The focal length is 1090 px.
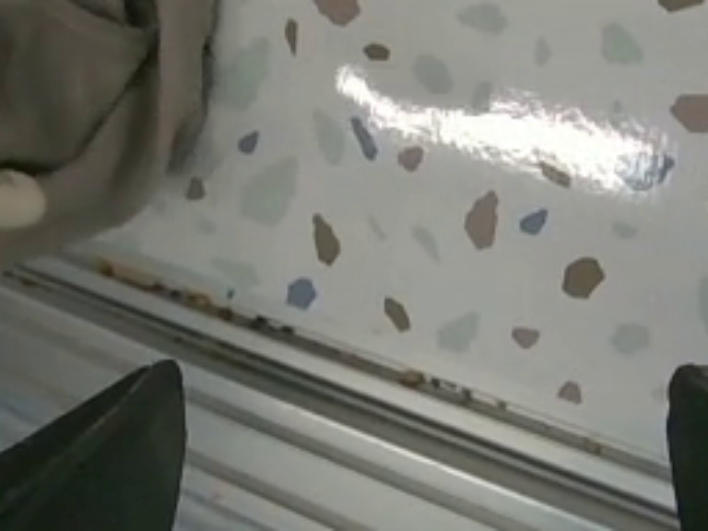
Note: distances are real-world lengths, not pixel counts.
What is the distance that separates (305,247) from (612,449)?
13.6cm

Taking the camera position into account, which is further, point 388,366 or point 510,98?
point 388,366

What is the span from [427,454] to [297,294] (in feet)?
0.258

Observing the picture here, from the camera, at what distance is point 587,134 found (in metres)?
0.339

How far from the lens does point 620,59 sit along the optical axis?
327 millimetres

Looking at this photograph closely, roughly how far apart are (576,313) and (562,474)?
0.196 feet

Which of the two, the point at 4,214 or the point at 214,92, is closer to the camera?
the point at 4,214

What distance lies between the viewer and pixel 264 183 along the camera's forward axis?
1.369ft

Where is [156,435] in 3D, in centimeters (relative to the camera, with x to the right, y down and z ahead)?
(-2.4, 2.1, 13.4)

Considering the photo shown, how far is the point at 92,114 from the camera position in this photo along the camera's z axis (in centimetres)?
39.7

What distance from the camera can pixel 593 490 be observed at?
0.370 m

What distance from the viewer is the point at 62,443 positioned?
0.368ft

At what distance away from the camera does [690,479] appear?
0.433 feet

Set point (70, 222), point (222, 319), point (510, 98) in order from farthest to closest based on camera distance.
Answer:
point (222, 319), point (70, 222), point (510, 98)

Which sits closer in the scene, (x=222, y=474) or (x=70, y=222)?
(x=70, y=222)

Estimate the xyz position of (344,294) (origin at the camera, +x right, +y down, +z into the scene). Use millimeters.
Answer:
(-3, 11, 409)

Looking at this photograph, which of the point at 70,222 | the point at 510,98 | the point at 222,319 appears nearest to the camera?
the point at 510,98

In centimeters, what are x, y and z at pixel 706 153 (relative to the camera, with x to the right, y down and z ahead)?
(10.6, -3.4, 31.9)

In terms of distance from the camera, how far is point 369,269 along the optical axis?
39.9 centimetres

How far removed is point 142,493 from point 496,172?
9.89 inches

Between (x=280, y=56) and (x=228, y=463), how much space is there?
0.567 ft

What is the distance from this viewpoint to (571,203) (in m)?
0.348

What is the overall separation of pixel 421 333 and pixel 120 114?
135mm
